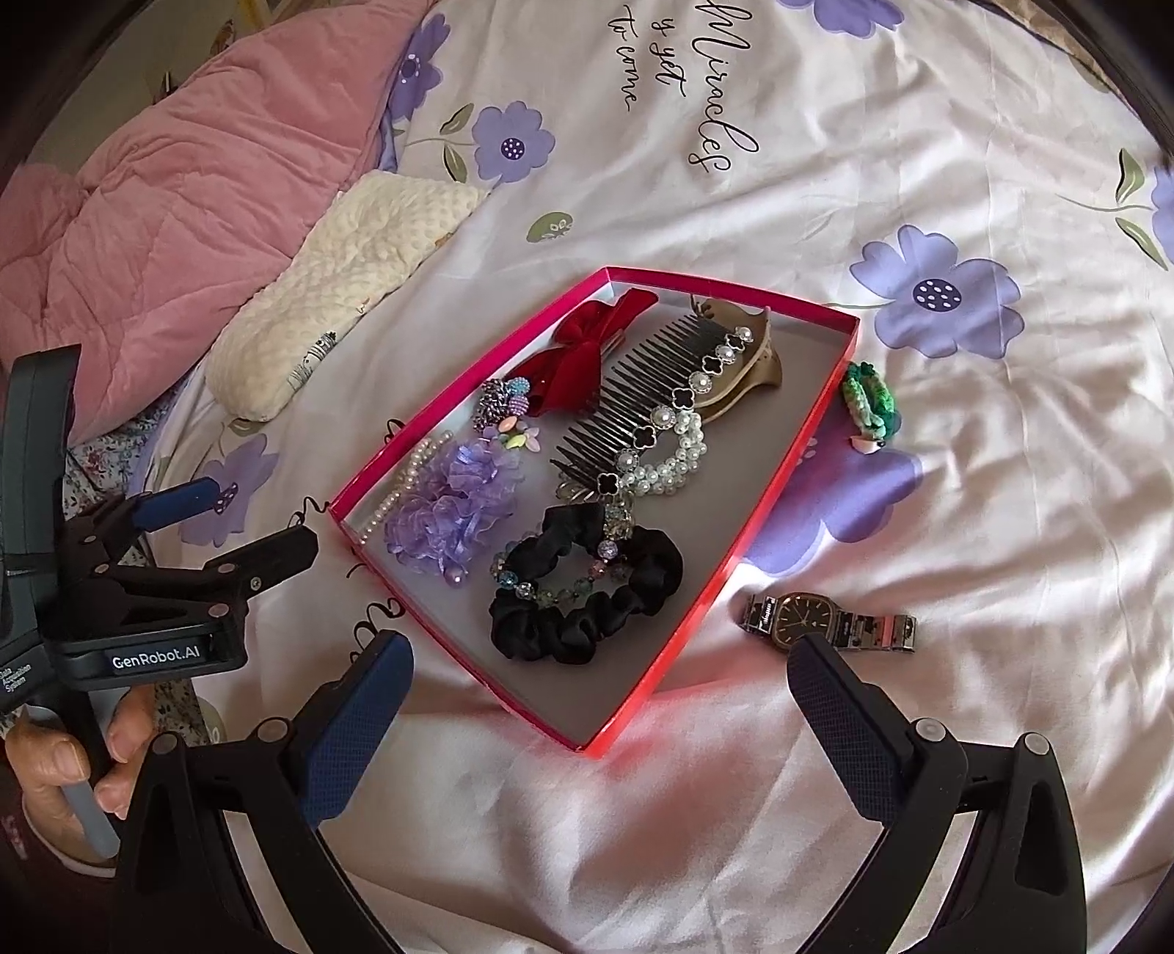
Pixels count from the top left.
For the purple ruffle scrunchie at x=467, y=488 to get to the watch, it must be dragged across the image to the right.
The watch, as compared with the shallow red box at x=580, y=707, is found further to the right in the image.
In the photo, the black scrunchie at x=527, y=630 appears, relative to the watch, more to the left.
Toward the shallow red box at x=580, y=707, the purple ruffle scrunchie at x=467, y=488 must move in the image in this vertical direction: down.
